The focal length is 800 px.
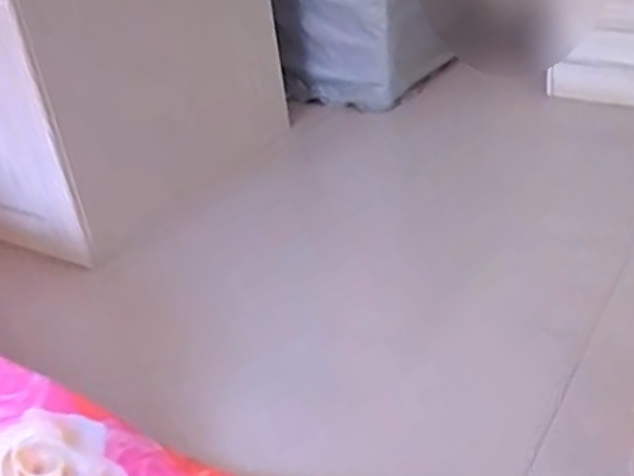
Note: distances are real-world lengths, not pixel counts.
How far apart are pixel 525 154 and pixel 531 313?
39.0 centimetres

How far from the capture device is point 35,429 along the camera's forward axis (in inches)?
42.49

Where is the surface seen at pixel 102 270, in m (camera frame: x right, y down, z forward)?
(-0.386, 0.055, 1.514)

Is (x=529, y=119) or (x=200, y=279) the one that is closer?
(x=200, y=279)

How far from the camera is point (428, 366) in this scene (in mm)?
1773

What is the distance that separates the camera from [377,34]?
1871mm

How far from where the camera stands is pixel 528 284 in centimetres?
180.7

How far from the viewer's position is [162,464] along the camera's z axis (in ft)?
3.500

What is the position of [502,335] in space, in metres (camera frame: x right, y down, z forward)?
(0.420, 0.221, 1.799)

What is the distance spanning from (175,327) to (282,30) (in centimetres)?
92.0

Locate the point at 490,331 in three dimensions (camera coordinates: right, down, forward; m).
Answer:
(0.395, 0.212, 1.801)

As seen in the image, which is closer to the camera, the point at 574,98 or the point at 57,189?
the point at 57,189

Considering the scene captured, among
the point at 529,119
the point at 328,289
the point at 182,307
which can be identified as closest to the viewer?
the point at 182,307

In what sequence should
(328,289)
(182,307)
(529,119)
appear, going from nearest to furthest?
(182,307), (328,289), (529,119)

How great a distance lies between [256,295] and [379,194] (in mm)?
450

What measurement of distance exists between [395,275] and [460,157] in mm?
365

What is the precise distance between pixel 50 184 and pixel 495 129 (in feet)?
3.372

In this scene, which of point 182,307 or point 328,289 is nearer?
point 182,307

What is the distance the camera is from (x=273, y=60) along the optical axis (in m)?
2.066

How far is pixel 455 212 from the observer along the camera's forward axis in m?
1.908

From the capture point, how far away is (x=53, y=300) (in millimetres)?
1441

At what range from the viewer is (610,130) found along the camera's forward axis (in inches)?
71.25

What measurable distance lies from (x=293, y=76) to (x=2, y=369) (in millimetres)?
1252
